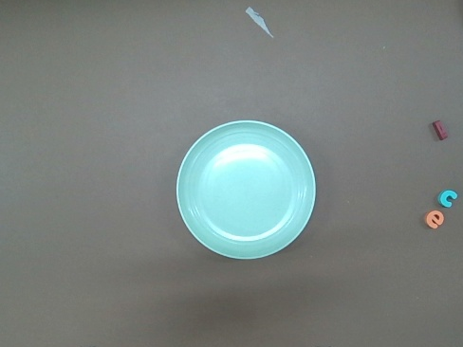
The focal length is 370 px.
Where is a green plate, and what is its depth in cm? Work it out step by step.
Pixel: (245, 178)
Endpoints: (197, 238), (295, 140)
Size in the image = sqrt((295 - 197)^2 + (238 - 140)^2) = 139 px
Real size: about 19.6 cm
Depth = focal length * real size / size in the image = 370 * 19.6 / 139 = 52.2 cm
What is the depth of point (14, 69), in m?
0.531
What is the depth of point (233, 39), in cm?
52.1
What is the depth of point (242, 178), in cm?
53.7
